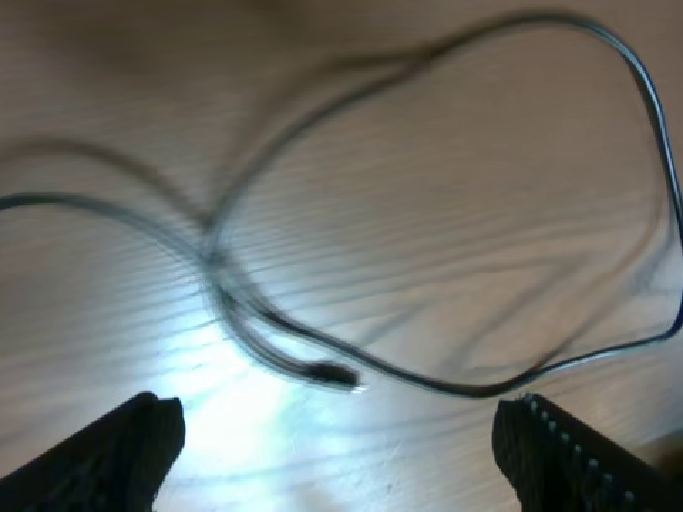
Operator: From the camera's point of view, is the spot at (x=333, y=63) more than 34 cm away? (Y/N)
Robot: N.
Operator: What depth does the camera see the spot at (x=537, y=214) at?
Robot: 26.2 cm.
Operator: What's the depth of the spot at (x=94, y=167) in this frame?
Robot: 19.5 cm.
Operator: Does the camera see the spot at (x=219, y=206) from a shorter distance than the spot at (x=485, y=194)? (Y/N)
Robot: Y.
Operator: Say whether the spot at (x=44, y=352) is located less than 30 cm from the camera that shot this. (Y/N)
Robot: Y.
Operator: Check whether the distance from the camera to the spot at (x=7, y=47) is below 30 cm. (Y/N)
Robot: Y.
